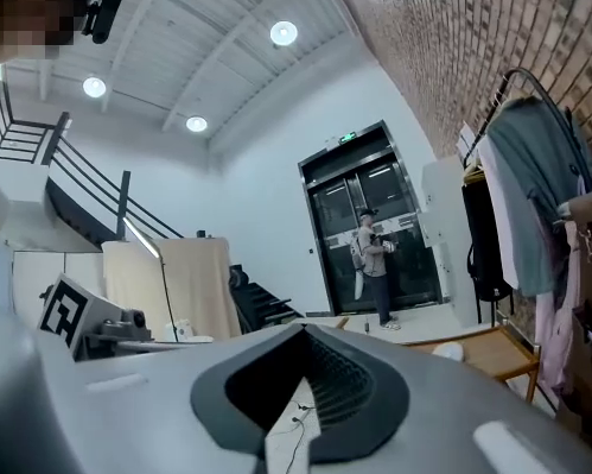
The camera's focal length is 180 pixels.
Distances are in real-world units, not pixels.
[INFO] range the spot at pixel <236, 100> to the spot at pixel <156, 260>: 4.91 meters
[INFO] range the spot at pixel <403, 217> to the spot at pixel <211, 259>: 3.28 meters
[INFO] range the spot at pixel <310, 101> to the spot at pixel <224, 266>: 4.06 meters
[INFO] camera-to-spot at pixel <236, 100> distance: 4.45 meters
